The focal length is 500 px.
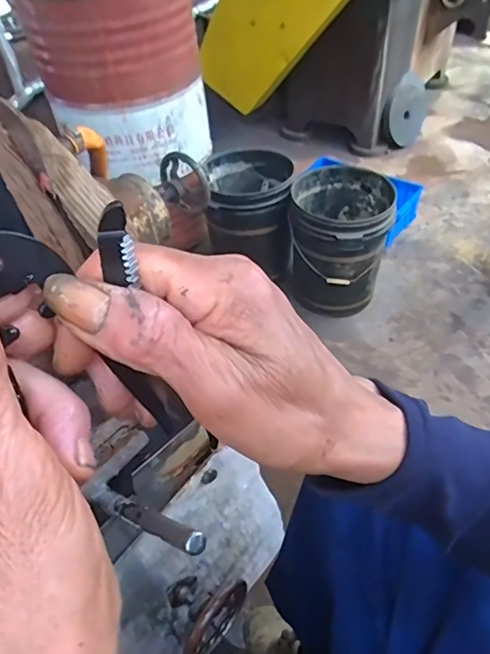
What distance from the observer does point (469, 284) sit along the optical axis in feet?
6.791

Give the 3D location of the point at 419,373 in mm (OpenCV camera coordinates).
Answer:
(619, 168, 1752)

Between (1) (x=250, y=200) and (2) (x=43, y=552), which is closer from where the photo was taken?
(2) (x=43, y=552)

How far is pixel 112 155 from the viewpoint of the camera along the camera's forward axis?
6.346 ft

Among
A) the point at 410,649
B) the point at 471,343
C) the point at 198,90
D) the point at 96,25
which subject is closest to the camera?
the point at 410,649

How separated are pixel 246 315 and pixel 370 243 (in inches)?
64.19

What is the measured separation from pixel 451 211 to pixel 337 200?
79.2 centimetres

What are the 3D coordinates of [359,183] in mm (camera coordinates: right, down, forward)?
(430, -530, 1939)

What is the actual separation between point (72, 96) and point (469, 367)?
171.7 cm

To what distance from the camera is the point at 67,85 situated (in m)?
1.893

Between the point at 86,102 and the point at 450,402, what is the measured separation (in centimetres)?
164.7

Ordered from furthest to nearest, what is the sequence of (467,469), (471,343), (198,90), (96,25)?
(198,90), (471,343), (96,25), (467,469)

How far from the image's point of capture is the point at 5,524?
119 mm

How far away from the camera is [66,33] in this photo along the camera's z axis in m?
1.733

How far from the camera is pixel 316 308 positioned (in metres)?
1.970

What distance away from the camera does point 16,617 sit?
117 millimetres

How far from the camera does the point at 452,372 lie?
1.742 meters

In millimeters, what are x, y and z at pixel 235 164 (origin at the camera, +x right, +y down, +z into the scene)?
(-34, -634, 2075)

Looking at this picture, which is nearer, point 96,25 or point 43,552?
point 43,552

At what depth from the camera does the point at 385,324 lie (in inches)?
75.95

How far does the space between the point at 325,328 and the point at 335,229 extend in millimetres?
422

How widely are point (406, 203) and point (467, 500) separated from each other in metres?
2.280

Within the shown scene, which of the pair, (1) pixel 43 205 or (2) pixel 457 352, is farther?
(2) pixel 457 352
